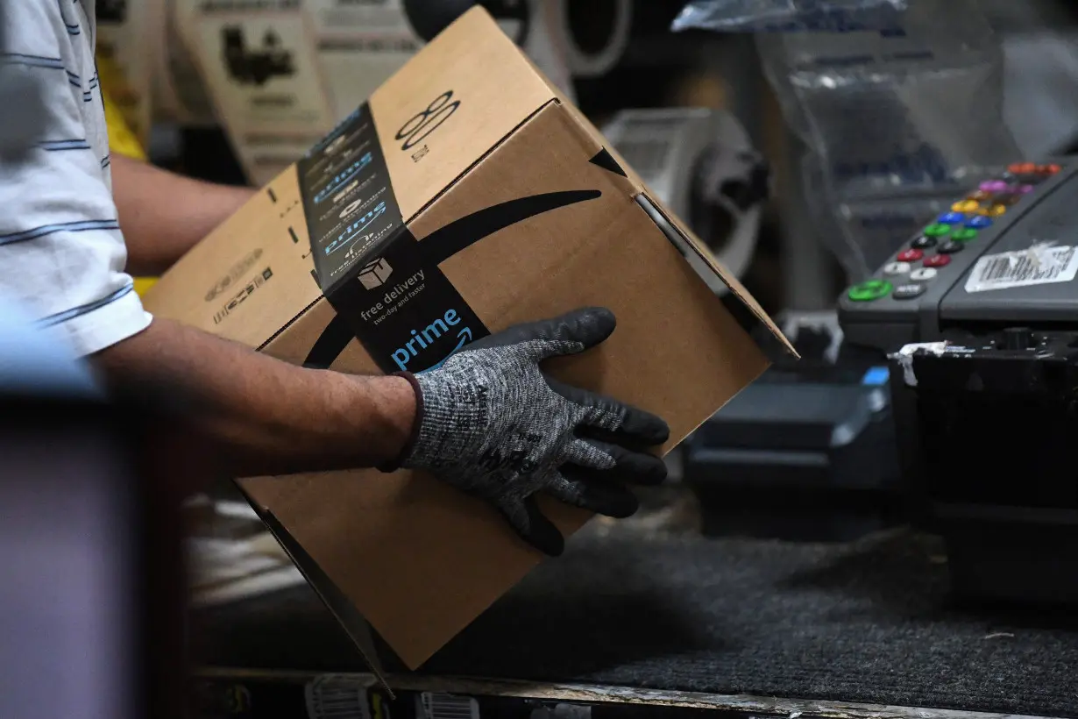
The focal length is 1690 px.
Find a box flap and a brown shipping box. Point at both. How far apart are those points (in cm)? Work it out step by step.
Box flap: at (670, 217), depth ≈ 127.2 cm
Brown shipping box: at (436, 283), depth ≈ 126.1 cm
Gap in the image plane ≈ 18.2 cm
Depth gap = 127.2 - 126.1 = 1.1 cm
Straight-line distance = √(gap in the image plane² + depth gap²) = √(18.2² + 1.1²) = 18.2 cm
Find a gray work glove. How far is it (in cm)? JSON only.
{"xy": [533, 429], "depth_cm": 126.1}
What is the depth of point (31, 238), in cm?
113.8
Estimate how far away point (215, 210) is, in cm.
157.2
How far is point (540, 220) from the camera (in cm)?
125.9
